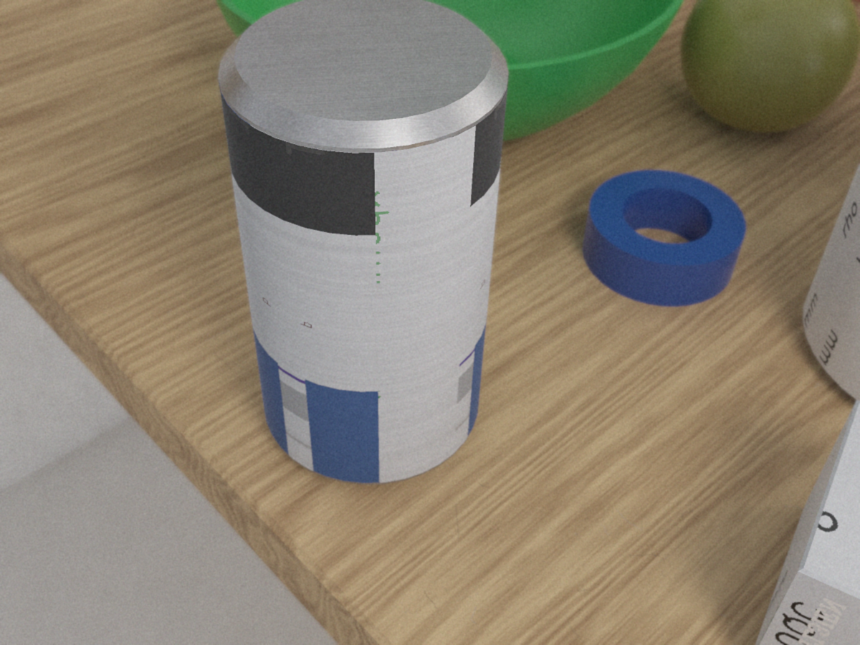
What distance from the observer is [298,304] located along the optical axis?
0.24m

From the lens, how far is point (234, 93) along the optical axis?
0.698 feet

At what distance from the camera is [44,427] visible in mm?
1322

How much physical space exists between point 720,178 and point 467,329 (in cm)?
19.0

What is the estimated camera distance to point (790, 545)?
0.897 feet

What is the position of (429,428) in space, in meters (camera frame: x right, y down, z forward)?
(0.000, 0.029, 0.271)

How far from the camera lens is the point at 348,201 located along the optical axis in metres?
0.21

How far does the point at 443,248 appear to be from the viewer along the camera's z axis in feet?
0.75

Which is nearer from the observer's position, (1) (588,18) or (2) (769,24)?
(2) (769,24)

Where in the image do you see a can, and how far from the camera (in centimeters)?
[366,226], 21.6 centimeters

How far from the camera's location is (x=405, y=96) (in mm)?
209

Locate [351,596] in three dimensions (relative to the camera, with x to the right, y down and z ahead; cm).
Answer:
(-2.1, 7.2, 26.0)

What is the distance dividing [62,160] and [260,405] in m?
0.16

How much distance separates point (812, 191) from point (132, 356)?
10.58 inches

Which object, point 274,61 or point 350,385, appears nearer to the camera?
point 274,61

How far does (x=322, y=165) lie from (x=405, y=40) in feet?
0.14

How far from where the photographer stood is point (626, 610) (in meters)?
0.26
